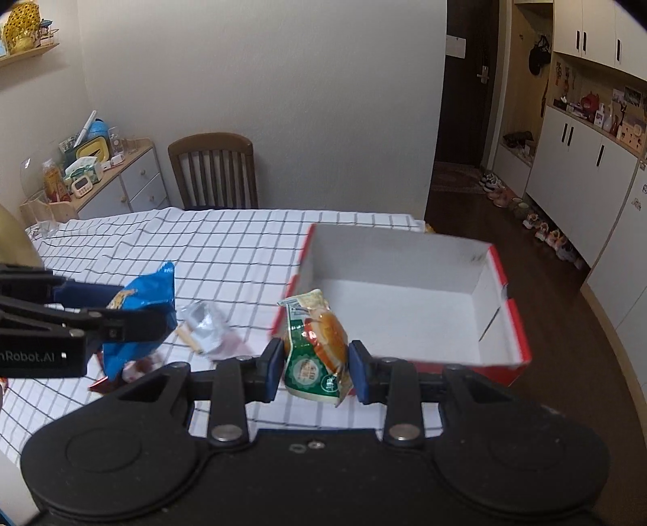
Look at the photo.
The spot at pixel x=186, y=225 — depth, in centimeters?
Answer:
65.1 centimeters.
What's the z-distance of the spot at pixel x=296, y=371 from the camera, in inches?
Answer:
5.3 inches.
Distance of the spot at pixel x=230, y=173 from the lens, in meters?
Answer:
1.231 meters.
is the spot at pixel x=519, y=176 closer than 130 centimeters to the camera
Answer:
No.
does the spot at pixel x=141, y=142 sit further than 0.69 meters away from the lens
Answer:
Yes.
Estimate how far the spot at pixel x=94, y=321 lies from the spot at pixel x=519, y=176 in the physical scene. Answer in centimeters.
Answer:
287.4 centimeters.
